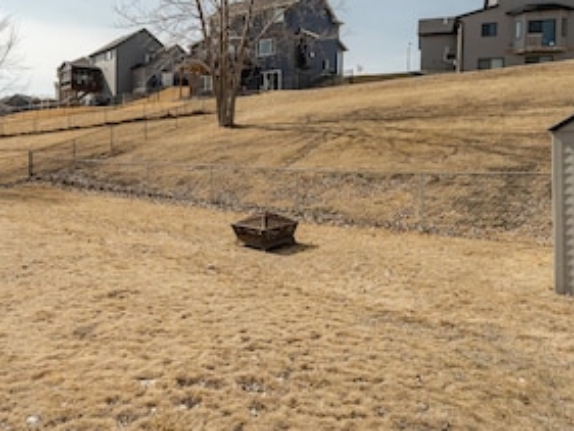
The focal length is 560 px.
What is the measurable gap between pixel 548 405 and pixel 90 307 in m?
4.78

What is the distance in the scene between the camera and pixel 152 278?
827 centimetres

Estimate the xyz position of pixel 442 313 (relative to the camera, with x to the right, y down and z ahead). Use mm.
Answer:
(1811, 1136, 7353)

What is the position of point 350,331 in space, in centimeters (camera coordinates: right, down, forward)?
(62, 121, 638)

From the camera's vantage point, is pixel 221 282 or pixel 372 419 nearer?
pixel 372 419

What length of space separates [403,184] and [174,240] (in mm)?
6342

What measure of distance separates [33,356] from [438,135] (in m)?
15.6

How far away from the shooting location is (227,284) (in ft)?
26.8

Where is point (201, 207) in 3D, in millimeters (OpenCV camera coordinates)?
(-2561, -284, 16118)

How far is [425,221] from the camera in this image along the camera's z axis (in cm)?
1296

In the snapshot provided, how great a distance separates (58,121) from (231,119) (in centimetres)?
2176

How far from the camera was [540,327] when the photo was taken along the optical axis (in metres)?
7.01

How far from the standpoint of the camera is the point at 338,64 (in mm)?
47652

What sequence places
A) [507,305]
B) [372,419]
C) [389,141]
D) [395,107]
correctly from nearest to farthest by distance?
[372,419]
[507,305]
[389,141]
[395,107]

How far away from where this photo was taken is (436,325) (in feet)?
22.5

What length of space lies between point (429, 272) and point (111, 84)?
55.2m

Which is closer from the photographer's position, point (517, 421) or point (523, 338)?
point (517, 421)

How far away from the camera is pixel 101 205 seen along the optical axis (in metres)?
16.4

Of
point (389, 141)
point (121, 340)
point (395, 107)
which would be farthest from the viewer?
point (395, 107)

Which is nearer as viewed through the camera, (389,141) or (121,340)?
(121,340)

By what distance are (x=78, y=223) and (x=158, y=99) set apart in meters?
33.4

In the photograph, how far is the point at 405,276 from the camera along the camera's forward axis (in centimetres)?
913

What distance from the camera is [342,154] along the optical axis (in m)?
18.4
